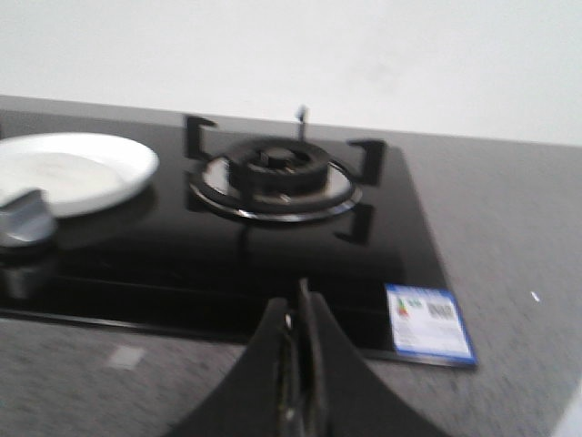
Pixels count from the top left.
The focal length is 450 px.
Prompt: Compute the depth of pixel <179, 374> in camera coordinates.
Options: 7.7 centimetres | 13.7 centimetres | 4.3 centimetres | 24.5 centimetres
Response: 24.5 centimetres

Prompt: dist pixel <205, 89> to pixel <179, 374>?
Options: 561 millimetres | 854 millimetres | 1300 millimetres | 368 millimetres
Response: 561 millimetres

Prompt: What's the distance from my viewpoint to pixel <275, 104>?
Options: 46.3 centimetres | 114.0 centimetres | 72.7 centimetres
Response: 72.7 centimetres

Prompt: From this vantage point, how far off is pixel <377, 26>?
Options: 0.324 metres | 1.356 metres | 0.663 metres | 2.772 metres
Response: 0.663 metres

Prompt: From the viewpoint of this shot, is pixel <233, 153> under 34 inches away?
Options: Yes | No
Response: Yes

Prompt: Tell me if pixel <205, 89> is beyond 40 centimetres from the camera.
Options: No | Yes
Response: Yes

